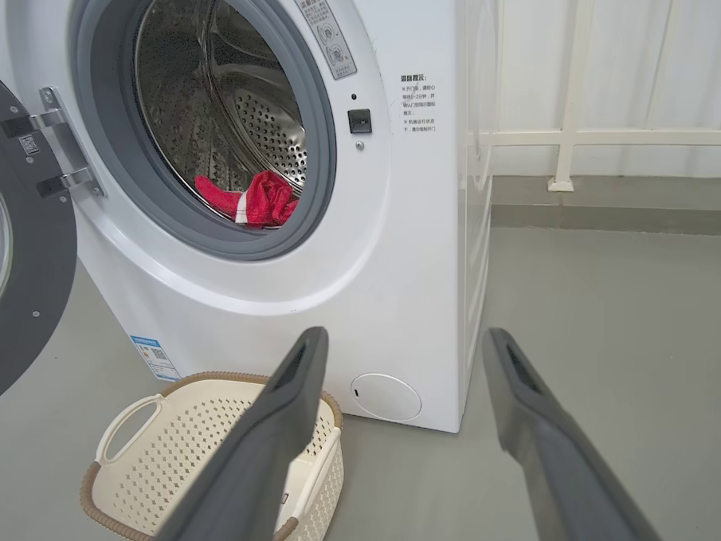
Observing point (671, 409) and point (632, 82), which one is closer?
point (671, 409)

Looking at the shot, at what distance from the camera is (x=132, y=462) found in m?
0.534

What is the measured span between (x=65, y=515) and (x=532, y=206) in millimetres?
1261

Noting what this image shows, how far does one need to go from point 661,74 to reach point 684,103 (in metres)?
0.113

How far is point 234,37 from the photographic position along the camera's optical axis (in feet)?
2.542

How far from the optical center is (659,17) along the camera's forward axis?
3.186 ft

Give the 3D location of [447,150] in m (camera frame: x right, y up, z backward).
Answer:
(0.080, 0.110, -0.367)

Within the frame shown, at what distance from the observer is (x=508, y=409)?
0.085m

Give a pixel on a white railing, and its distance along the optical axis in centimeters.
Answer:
[680,136], 105.2 centimeters

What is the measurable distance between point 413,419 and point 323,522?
19.6 centimetres

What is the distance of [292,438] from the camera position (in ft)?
0.260

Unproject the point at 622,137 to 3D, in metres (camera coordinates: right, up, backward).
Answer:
(0.767, 0.393, -1.118)

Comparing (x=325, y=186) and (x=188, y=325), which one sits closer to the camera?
(x=325, y=186)

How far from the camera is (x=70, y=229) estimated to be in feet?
1.804

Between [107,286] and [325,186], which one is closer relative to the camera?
[325,186]

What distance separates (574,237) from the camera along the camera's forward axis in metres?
1.098

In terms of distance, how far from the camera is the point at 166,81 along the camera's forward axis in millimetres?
670

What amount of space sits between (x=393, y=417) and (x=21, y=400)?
0.828 metres
